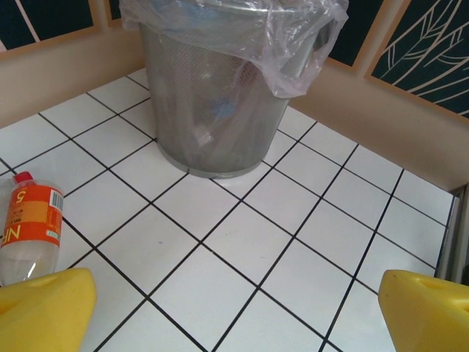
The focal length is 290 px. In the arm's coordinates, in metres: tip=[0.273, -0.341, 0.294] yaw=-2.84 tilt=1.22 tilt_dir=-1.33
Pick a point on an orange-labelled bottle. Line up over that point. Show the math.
Orange-labelled bottle: pixel (33, 221)
Going straight down, the gripper lands: below the picture
Gap right in the picture ≈ -0.203 m
Gap up in the picture ≈ 0.152 m
Picture right, in the arm's axes = (cos(yaw), sin(yaw)) = (cos(-2.84), sin(-2.84)) = (-0.955, -0.297)
Picture up, in the arm's axes = (-sin(yaw), cos(yaw)) = (0.297, -0.955)
Move = gap right × picture right + gap up × picture up = -0.203 × (-0.955, -0.297) + 0.152 × (0.297, -0.955) = (0.239, -0.085) m
Goal = tip + move = (0.273, -0.341) + (0.239, -0.085) = (0.512, -0.426) m
Distance to move = √(0.239² + (-0.085)²) = 0.254 m
Already lined up (within 0.02 m)? 0.254 ≥ 0.02, so no
